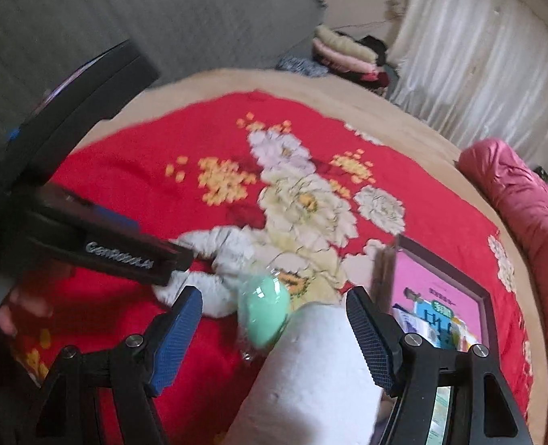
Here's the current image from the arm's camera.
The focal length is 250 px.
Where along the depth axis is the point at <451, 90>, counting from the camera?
Approximately 1841mm

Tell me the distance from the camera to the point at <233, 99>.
Approximately 562mm

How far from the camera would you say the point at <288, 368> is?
Approximately 131mm

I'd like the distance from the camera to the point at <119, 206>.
Approximately 253mm

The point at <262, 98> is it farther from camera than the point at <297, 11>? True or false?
False

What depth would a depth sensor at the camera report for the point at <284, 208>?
Approximately 334mm

